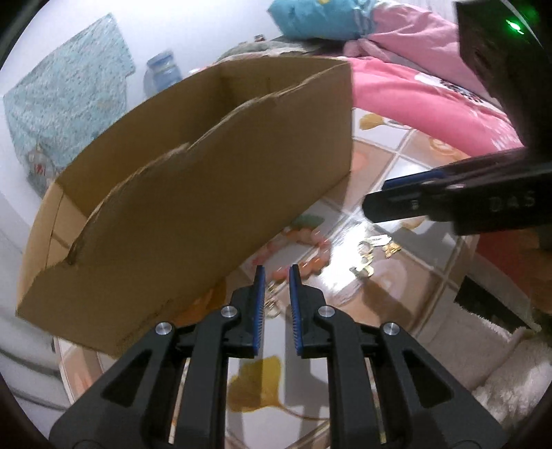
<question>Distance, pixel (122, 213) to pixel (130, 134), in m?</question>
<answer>0.221 m.</answer>
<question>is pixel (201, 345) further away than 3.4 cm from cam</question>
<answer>Yes.</answer>
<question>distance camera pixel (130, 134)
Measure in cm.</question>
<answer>21.9 cm.</answer>
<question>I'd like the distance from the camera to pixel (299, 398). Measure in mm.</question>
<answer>99 mm.</answer>
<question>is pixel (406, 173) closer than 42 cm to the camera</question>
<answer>Yes.</answer>
